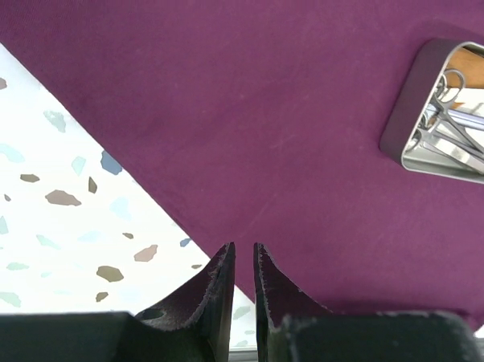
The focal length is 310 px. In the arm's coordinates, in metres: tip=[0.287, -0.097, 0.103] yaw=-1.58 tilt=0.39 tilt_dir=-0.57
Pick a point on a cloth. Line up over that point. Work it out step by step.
Cloth: at (244, 110)
Where the gripper would land: (223, 169)
Offset right in the picture ≈ 0.016 m
Offset up in the picture ≈ 0.041 m
Picture right, in the arm's axes = (cos(yaw), sin(yaw)) = (cos(-1.58), sin(-1.58)) = (-0.009, -1.000)
Picture up, in the arm's axes = (-sin(yaw), cos(yaw)) = (1.000, -0.009)
Move = offset right × picture right + offset up × picture up = 0.016 × (-0.009, -1.000) + 0.041 × (1.000, -0.009) = (0.041, -0.016) m
New position = tip + move = (0.287, -0.097) + (0.041, -0.016) = (0.328, -0.113) m
Length of the move = √(0.041² + (-0.016)²) = 0.044 m
Lined up before moving (within 0.02 m)? 0.044 ≥ 0.02, so no
